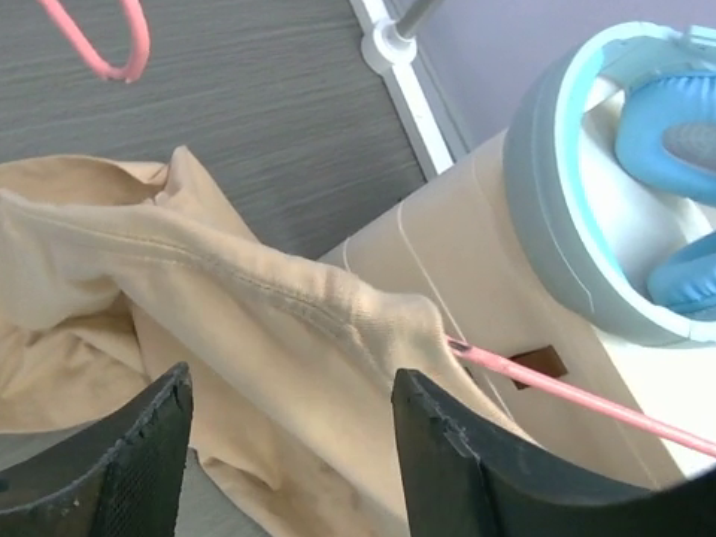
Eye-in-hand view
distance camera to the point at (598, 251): 289 millimetres.
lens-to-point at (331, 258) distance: 498 millimetres.
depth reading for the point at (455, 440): 96 millimetres.
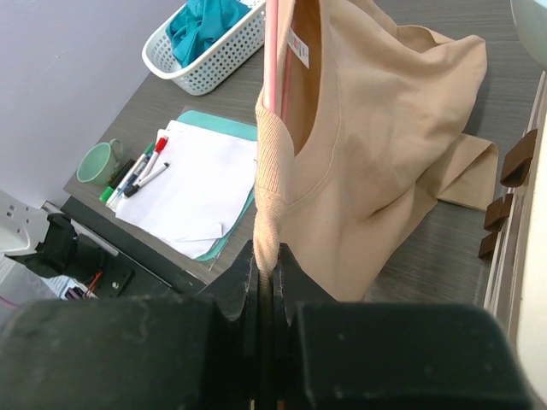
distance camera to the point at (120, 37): 821 millimetres.
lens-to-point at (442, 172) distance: 403 millimetres.
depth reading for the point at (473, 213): 386 millimetres.
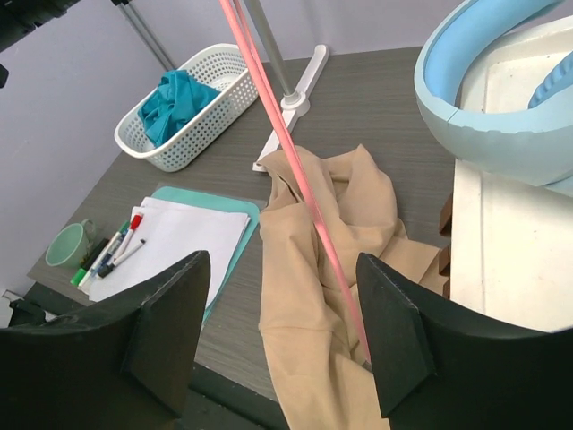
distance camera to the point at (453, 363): 62 millimetres.
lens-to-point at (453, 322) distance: 73 millimetres.
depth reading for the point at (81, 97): 854 millimetres.
